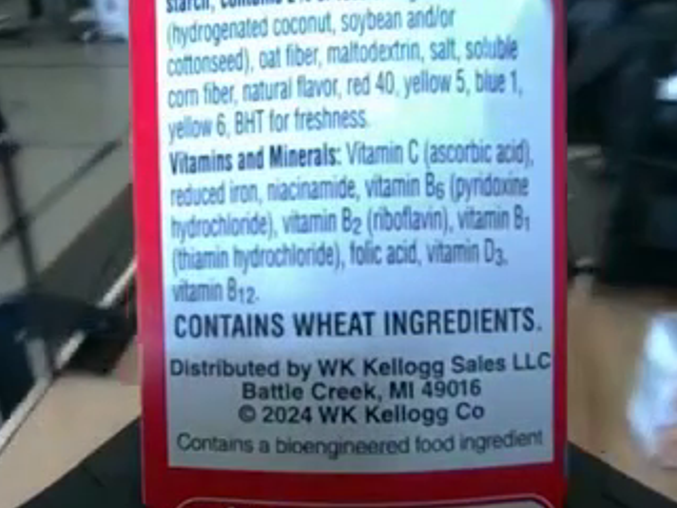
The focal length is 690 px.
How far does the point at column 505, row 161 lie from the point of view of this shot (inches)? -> Around 3 inches
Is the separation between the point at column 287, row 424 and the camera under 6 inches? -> Yes
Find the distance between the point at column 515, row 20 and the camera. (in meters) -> Around 0.07 meters
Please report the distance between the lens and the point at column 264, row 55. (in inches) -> Around 3 inches
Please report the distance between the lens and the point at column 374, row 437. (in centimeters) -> Around 6 centimeters
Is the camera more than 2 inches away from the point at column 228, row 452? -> Yes
